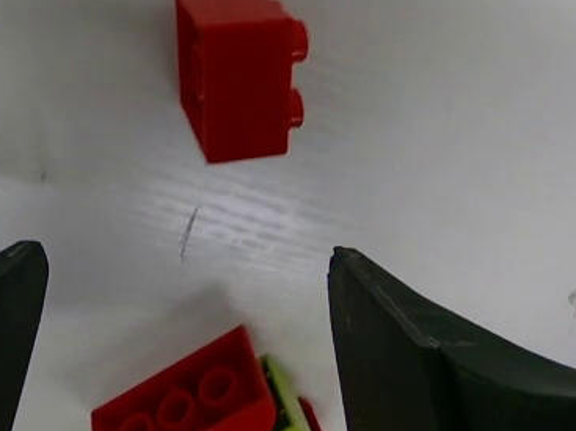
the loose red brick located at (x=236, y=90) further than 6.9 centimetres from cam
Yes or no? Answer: yes
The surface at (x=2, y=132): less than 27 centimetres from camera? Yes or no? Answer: yes
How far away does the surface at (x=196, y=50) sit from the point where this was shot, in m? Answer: 0.126 metres
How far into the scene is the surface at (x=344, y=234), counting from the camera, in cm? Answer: 20.1 centimetres
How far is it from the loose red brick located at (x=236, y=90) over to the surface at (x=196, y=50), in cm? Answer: 1.2 centimetres
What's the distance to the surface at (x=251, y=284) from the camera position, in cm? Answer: 20.1 centimetres
